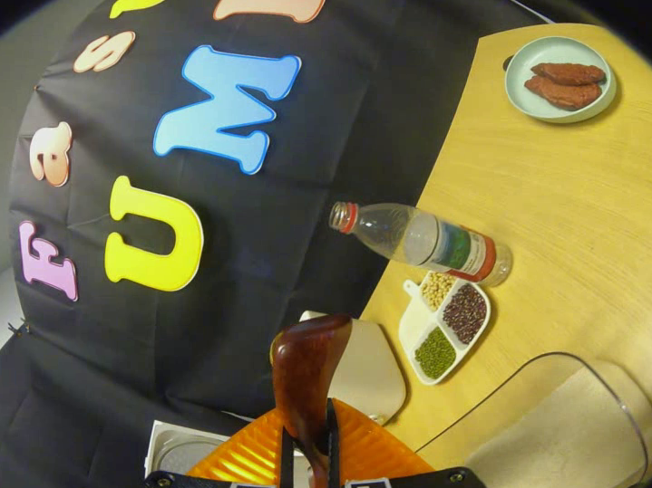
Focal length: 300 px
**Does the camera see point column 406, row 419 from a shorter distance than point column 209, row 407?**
Yep

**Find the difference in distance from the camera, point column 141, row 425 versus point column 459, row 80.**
by 0.181m

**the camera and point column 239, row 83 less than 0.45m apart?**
Nope

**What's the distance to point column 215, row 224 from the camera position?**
0.695m.

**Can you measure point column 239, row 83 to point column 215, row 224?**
About 0.410m apart.

